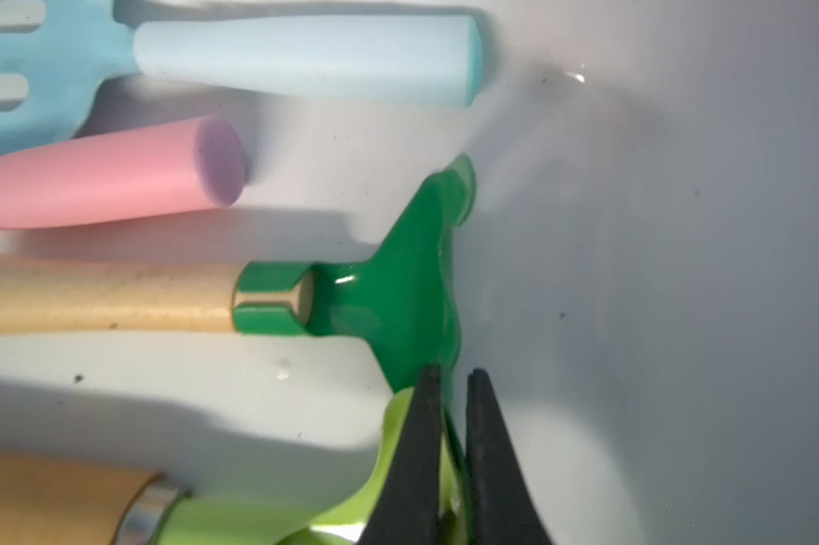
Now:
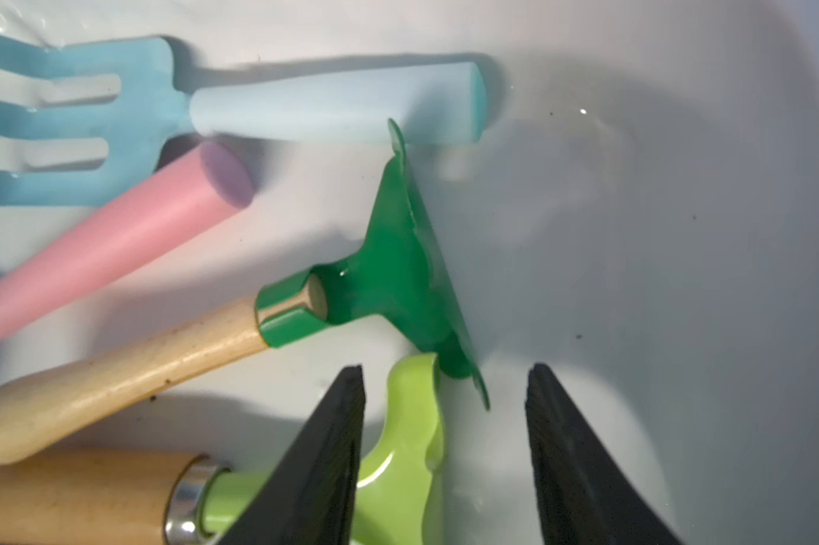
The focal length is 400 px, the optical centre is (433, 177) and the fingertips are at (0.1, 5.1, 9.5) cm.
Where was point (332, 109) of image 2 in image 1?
[308, 59]
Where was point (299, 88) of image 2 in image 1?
[267, 31]
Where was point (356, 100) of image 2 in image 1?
[336, 51]
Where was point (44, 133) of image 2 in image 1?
out of view
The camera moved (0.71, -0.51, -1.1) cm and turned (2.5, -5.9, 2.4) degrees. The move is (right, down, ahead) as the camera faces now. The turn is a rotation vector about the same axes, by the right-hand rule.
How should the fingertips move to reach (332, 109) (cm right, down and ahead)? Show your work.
Same point in image 1: (308, 59)
Lens distortion: small, but non-square pixels can throw off triangulation
Depth ≈ 13.2 cm
Right of the camera = (x - centre x) · depth / focal length = (332 - 433) · 13.2 / 400 = -3.3 cm
Down from the camera = (y - centre y) · depth / focal length = (109 - 177) · 13.2 / 400 = -2.2 cm
Offset = (right, down, depth) - fingertips = (-3.3, -2.2, 13.2) - (0.1, 5.1, 9.5) = (-3.4, -7.3, 3.7) cm
Between the fingers? no
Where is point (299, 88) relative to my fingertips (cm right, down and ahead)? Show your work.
Same point in image 1: (267, 31)
Lens distortion: small, but non-square pixels can throw off triangulation
Depth ≈ 13.5 cm
Right of the camera ≈ -4.5 cm
Down from the camera ≈ -2.8 cm
Offset = (right, down, depth) - fingertips = (-4.5, -2.8, 13.5) - (0.1, 5.1, 9.5) = (-4.6, -7.9, 4.0) cm
Between the fingers? no
